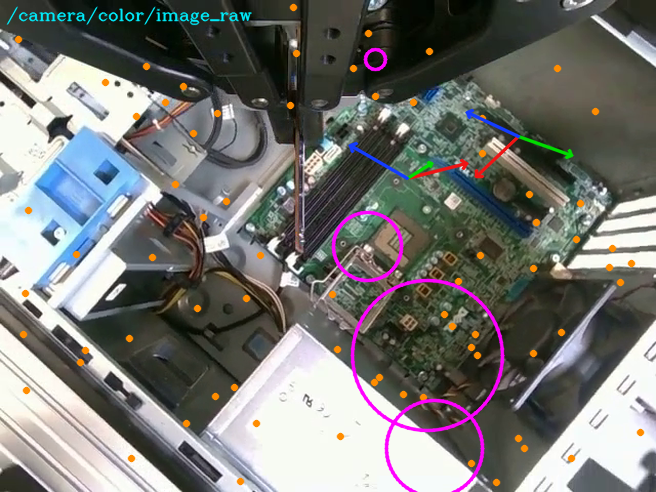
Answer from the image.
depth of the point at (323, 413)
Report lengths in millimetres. 219 mm or so.
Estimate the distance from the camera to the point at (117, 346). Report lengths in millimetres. Approximately 235 mm.
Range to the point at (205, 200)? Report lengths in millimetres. About 290 mm.
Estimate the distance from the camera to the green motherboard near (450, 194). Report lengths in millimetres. Maybe 371 mm.
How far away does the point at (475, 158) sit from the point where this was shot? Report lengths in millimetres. Estimated at 372 mm.
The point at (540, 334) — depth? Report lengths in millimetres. Maybe 252 mm.
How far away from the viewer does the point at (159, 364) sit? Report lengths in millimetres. Close to 224 mm.
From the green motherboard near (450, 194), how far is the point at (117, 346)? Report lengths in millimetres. Looks like 291 mm.
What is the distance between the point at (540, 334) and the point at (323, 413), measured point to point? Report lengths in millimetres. They're about 144 mm apart.
